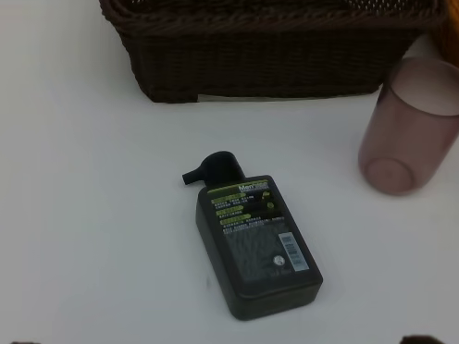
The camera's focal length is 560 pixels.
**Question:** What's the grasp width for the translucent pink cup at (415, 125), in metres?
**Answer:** 0.065 m

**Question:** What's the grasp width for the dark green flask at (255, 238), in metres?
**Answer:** 0.068 m

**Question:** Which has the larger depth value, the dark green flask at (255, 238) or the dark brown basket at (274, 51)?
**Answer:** The dark brown basket

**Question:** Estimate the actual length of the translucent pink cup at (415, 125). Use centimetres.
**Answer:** 11.2 cm

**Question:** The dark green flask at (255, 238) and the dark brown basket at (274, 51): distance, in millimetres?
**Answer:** 181 mm

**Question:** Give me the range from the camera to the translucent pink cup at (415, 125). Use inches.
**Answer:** 16.2 in

